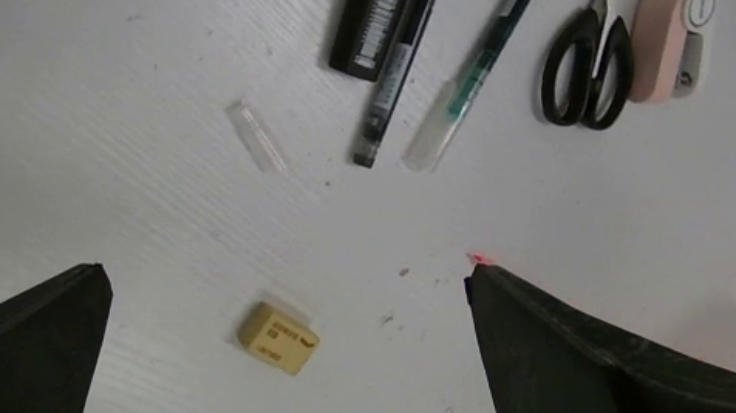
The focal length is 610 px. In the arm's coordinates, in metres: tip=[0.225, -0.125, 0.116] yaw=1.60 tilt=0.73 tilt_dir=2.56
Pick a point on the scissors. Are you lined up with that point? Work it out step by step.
Scissors: pixel (597, 39)
Going straight down, the gripper lands at: (172, 172)
Gap right in the image ~ 0.228 m
Gap up in the image ~ 0.047 m
Image right, in the arm's axes = (cos(yaw), sin(yaw)) = (cos(1.60), sin(1.60)) = (-0.029, 1.000)
Image up, in the arm's axes = (-sin(yaw), cos(yaw)) = (-1.000, -0.029)
Move = gap right * image right + gap up * image up = 0.228 * (-0.029, 1.000) + 0.047 * (-1.000, -0.029) = (-0.054, 0.227) m
Goal = tip + move = (0.225, -0.125) + (-0.054, 0.227) = (0.171, 0.102) m
Length of the move = sqrt((-0.054)**2 + 0.227**2) = 0.233 m
Lined up (within 0.02 m)? 0.233 >= 0.02, so no
